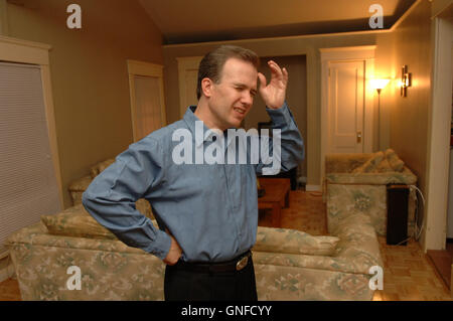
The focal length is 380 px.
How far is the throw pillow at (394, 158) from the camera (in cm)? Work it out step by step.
Endpoints: (386, 150), (402, 170)
Real size ≈ 28.8 cm
Size in the image = √((402 − 386)² + (170 − 150)²) = 26 px
Depth = focal length × real size / size in the image = 380 × 28.8 / 26 = 420.9 cm
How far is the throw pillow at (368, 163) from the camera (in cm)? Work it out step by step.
Endpoints: (355, 173), (382, 152)
Real size ≈ 39.5 cm
Size in the image = √((382 − 355)² + (173 − 152)²) = 34 px
Depth = focal length × real size / size in the image = 380 × 39.5 / 34 = 441.5 cm
